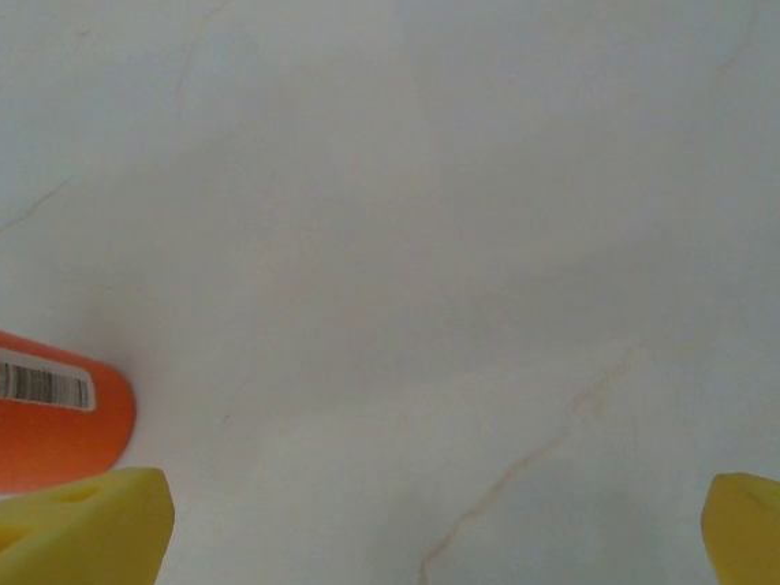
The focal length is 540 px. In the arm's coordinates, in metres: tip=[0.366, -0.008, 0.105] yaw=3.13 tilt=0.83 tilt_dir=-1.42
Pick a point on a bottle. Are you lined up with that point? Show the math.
Bottle: at (49, 416)
Spot straight below the gripper: (480, 501)
Offset right in the picture ≈ -0.136 m
Offset up in the picture ≈ 0.023 m
Picture right, in the arm's axes = (cos(yaw), sin(yaw)) = (cos(3.13), sin(3.13)) = (-1.000, 0.012)
Picture up, in the arm's axes = (-sin(yaw), cos(yaw)) = (-0.012, -1.000)
Move = offset right × picture right + offset up × picture up = -0.136 × (-1.000, 0.012) + 0.023 × (-0.012, -1.000) = (0.136, -0.025) m
New position = tip + move = (0.366, -0.008) + (0.136, -0.025) = (0.502, -0.033) m
Distance to move = √(0.136² + (-0.025)²) = 0.138 m
Lined up (within 0.02 m)? 0.138 ≥ 0.02, so no
